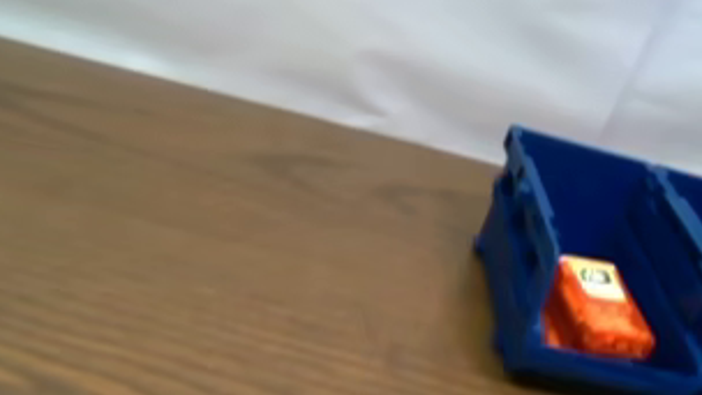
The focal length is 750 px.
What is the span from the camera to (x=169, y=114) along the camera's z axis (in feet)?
1.832

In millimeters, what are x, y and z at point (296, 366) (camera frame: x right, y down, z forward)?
(-26, 82, 359)

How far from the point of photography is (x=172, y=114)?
560 mm

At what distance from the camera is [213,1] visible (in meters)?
0.583

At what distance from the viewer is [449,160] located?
0.616 metres

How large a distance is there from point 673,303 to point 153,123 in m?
0.362

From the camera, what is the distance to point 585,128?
0.609m

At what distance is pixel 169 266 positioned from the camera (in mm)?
401

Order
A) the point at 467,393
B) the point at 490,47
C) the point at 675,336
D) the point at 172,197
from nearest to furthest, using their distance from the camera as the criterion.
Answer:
1. the point at 467,393
2. the point at 675,336
3. the point at 172,197
4. the point at 490,47

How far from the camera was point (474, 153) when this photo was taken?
2.051 ft

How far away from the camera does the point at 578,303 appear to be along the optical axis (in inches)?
15.40

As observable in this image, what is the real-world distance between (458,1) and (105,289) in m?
0.342

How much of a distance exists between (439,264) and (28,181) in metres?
0.253

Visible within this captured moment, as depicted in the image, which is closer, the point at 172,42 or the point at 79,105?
the point at 79,105

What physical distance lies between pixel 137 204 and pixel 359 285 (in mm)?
140

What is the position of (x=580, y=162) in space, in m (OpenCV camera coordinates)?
(0.147, -0.021, 0.486)

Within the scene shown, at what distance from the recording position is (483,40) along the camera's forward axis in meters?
0.581

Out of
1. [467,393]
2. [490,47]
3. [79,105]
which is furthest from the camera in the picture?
[490,47]

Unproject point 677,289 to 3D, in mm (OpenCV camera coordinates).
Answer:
(180, 51, 411)

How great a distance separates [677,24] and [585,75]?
0.239 feet

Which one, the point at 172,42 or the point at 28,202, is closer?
the point at 28,202

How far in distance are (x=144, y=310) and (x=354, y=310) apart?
11.3cm

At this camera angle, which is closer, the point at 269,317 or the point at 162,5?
the point at 269,317
